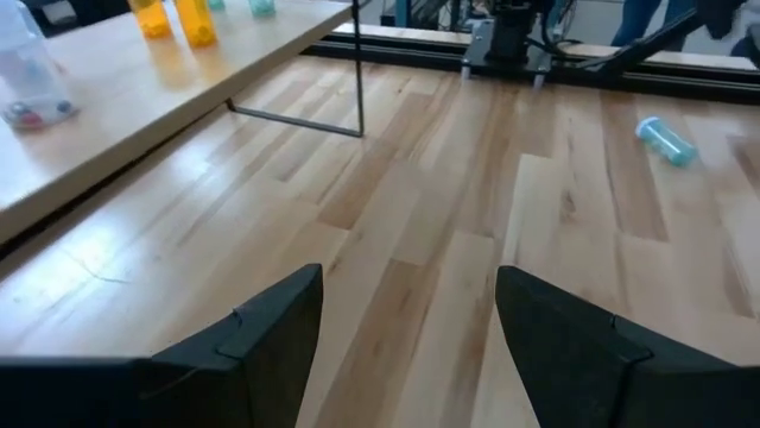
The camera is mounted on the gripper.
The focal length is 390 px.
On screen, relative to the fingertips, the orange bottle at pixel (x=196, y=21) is higher.
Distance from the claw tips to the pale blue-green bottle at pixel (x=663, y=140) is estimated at 17.3 inches.
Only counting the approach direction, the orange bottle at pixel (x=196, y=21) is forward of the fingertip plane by 9.2 inches.
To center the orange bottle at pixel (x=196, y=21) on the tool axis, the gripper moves 6.1 inches to the left and 3.8 inches up.
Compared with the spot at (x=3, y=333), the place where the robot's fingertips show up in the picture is higher.
